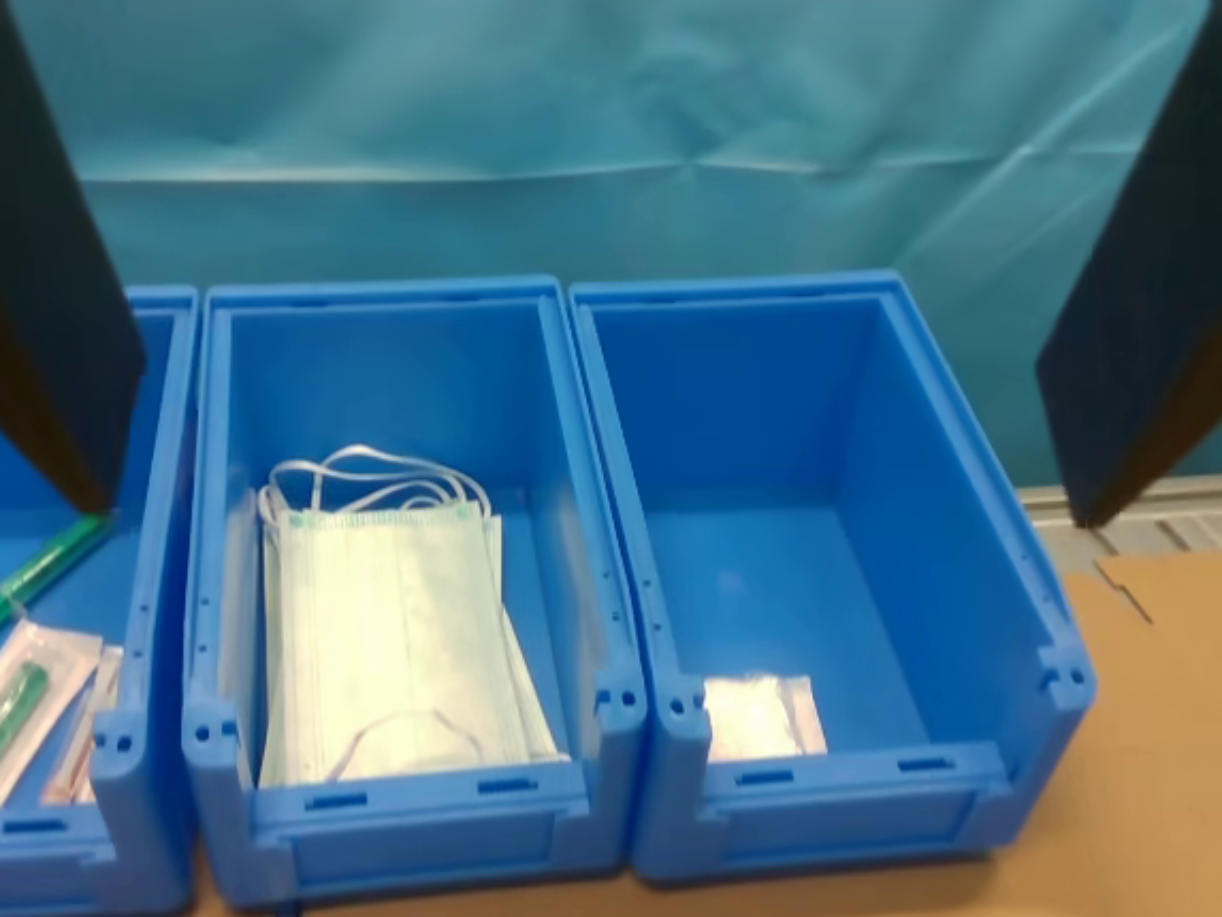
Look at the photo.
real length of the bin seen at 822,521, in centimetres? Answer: 24.8cm
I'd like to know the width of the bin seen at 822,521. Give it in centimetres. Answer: 15.0cm
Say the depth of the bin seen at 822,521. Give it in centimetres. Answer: 65.1cm
